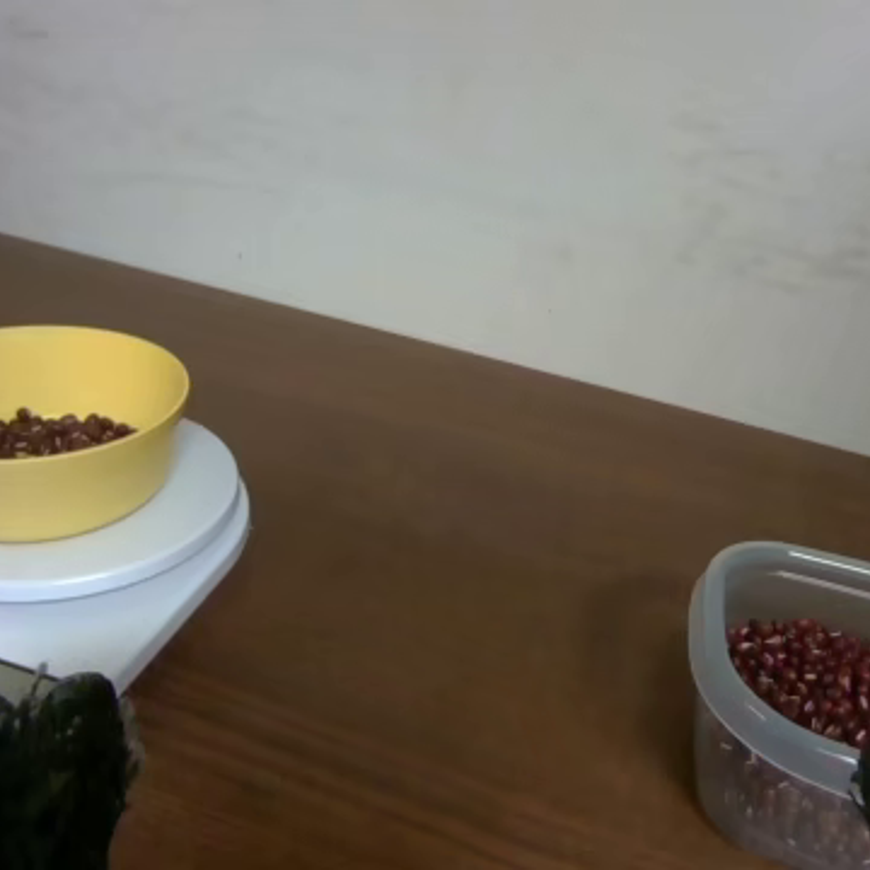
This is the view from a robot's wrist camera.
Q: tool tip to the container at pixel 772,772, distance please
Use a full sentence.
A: The gap from the gripper tips to the container at pixel 772,772 is around 0.191 m.
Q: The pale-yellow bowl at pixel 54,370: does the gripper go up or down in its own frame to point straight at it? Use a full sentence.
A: For pointing at the pale-yellow bowl at pixel 54,370, the required vertical shift in gripper coordinates is down.
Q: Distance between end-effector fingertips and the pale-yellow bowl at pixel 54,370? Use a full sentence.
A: The pale-yellow bowl sits 0.350 m from the gripper's fingertips.
